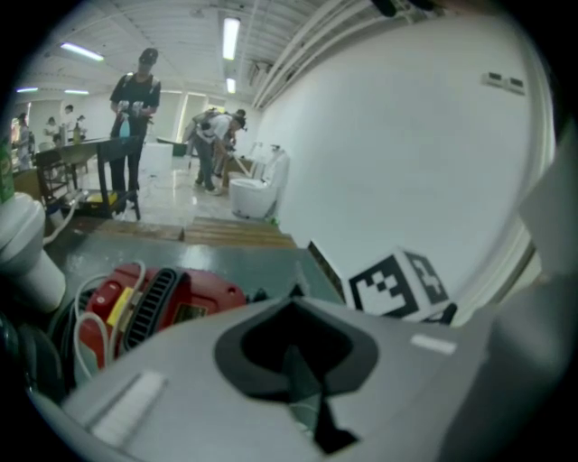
Is it the case that point 240,278 lies farther from the camera than point 311,244?
(1) No (2) Yes
Answer:
1
the camera and point 391,286 more than 1 in apart?
(1) No (2) Yes
Answer:
2
Checking: how far is point 403,266 from point 255,200?
(1) 111.6 in (2) 275.6 in (3) 175.3 in (4) 71.0 in
Answer:
4
Which of point 265,106 and point 203,233 is at the greater distance from the camera?
(1) point 265,106 (2) point 203,233
Answer:
1
